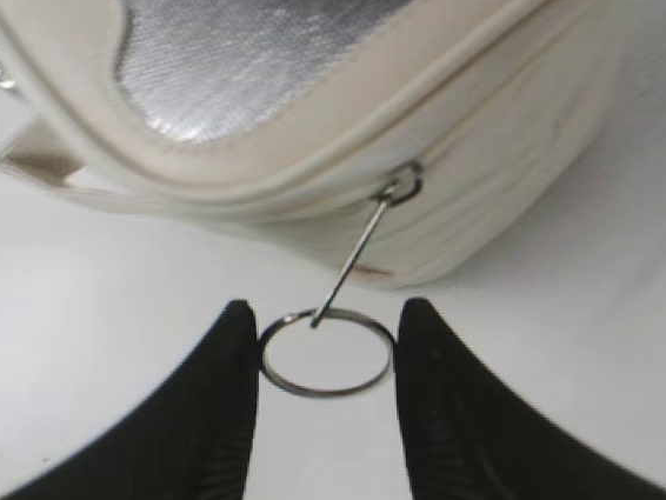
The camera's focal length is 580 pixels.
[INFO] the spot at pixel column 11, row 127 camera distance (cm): 28.1
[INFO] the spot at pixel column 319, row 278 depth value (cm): 22.1
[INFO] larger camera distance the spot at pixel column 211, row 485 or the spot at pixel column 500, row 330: spot at pixel column 500, row 330
